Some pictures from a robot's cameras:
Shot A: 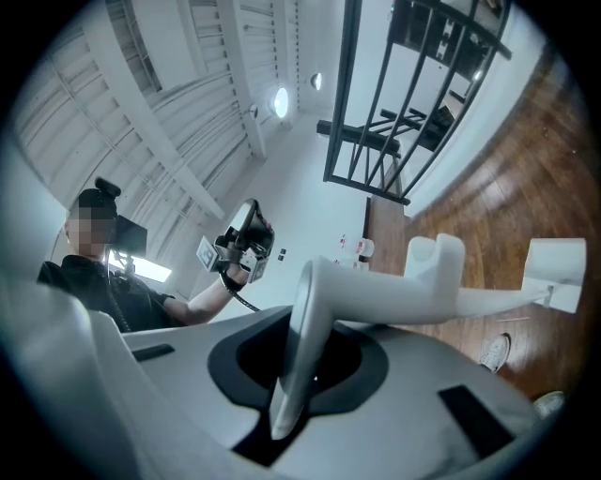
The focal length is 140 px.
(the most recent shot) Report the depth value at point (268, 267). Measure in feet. 7.4 feet
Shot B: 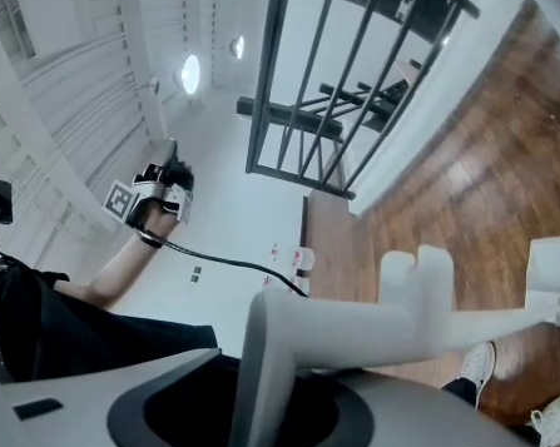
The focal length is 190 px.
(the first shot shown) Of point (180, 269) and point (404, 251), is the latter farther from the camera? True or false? false
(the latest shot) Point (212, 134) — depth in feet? 11.4 feet
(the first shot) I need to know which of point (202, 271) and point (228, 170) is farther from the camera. point (228, 170)
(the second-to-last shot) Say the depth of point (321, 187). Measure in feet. 9.2 feet
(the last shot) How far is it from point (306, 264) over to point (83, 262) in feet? 9.6 feet
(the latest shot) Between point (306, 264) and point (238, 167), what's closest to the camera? point (306, 264)
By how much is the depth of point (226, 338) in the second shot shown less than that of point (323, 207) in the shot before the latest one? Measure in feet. 2.7 feet
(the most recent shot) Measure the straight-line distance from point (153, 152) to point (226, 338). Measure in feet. 10.9 feet
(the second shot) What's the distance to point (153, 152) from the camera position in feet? 9.5 feet
